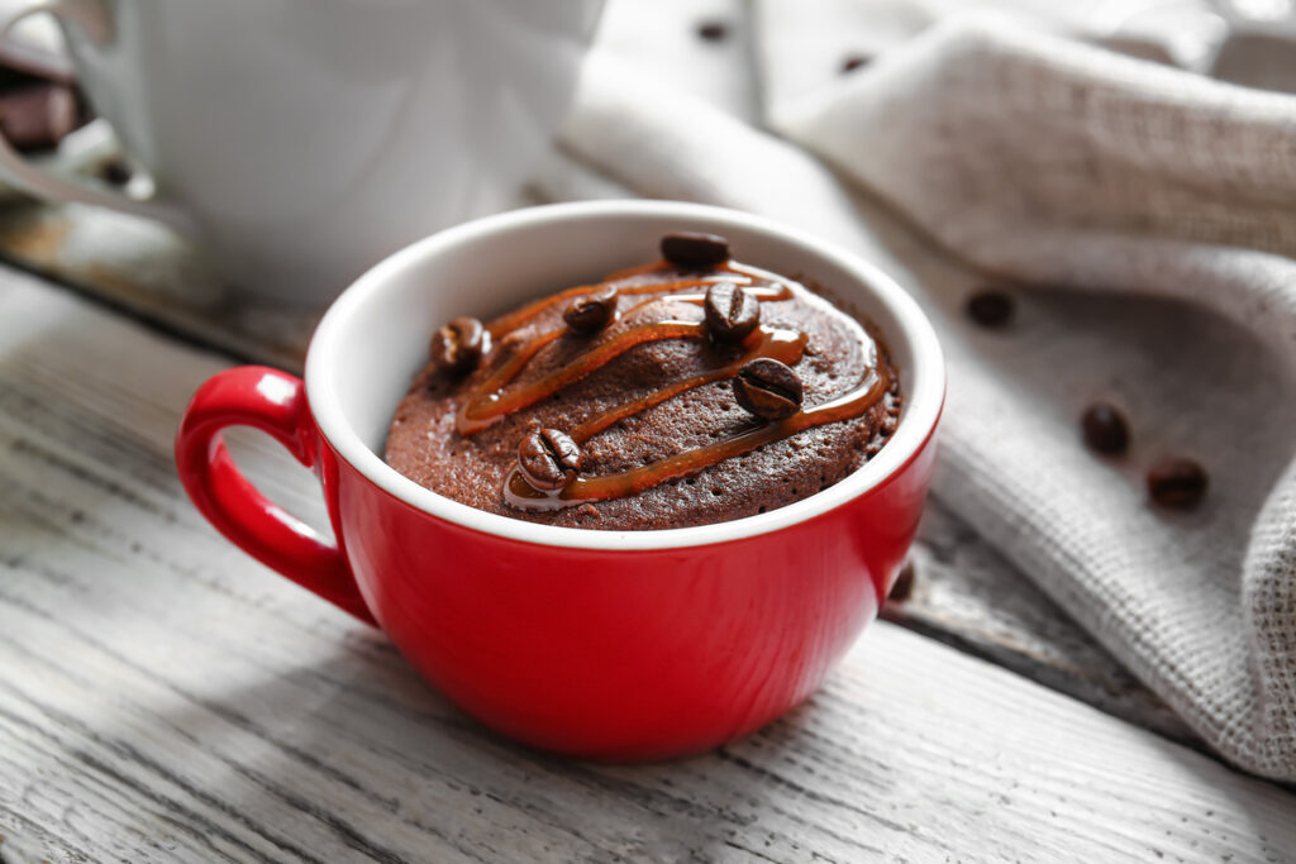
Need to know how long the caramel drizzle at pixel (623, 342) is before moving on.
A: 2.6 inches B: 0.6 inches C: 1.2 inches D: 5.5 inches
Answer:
A
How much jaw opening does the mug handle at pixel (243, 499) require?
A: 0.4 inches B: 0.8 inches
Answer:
B
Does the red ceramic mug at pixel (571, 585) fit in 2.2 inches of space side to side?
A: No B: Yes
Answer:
A
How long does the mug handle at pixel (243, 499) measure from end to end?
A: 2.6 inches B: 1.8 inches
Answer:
B
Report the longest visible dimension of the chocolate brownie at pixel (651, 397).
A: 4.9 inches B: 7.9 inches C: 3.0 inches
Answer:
C
